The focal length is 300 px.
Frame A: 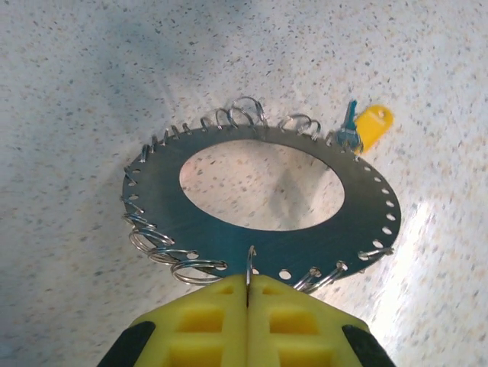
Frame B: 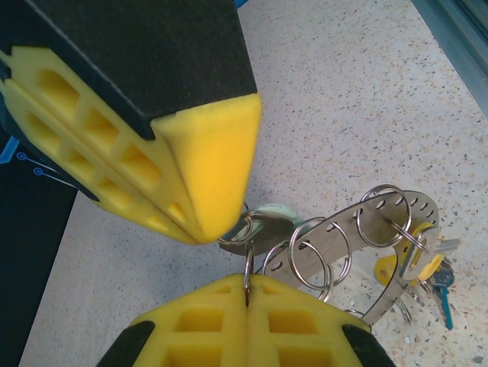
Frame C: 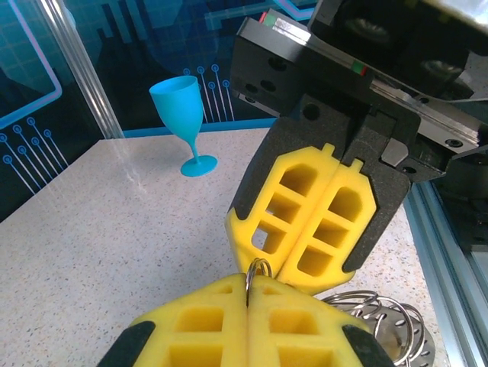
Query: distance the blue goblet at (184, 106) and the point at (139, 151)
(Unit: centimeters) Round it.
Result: Approx. 27 cm.
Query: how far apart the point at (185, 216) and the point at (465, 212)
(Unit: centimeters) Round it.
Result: Approx. 38 cm.
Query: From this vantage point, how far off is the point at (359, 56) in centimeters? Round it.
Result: Approx. 9 cm.
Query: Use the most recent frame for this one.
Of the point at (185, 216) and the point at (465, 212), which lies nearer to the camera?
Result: The point at (465, 212).
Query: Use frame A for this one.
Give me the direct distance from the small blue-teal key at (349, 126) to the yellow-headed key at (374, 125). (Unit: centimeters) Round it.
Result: Approx. 2 cm.
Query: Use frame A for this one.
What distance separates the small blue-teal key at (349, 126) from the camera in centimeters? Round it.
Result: Approx. 22 cm.
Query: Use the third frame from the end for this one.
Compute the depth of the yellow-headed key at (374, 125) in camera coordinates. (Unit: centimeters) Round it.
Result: Approx. 22 cm.
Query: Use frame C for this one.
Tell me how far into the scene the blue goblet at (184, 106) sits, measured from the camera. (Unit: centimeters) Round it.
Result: Approx. 48 cm.
